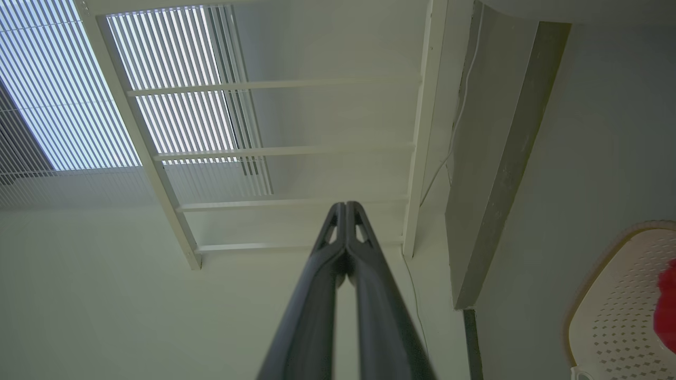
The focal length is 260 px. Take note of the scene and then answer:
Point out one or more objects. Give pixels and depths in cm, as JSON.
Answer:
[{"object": "basket", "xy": [613, 295], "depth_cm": 35.2}]

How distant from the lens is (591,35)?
45.7cm

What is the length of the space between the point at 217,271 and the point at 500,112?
3.590 ft

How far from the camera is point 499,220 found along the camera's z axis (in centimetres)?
75.0

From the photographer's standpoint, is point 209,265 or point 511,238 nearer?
point 511,238

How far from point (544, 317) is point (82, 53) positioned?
1602 mm

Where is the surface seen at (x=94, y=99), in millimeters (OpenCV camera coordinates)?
(-914, -331, 929)

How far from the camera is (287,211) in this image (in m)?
1.058

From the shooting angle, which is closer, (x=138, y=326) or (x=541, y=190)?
(x=541, y=190)

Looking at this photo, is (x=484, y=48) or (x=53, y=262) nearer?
(x=484, y=48)

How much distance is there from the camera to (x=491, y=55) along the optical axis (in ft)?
2.208

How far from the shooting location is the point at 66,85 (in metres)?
0.896

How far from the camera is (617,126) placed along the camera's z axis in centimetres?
42.5

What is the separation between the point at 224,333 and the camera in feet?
3.112

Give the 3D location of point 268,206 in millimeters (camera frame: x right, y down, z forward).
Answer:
(-243, 65, 904)

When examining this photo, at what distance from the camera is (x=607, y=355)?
369 mm

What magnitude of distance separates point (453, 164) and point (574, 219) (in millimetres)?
454

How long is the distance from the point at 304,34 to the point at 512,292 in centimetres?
96.5
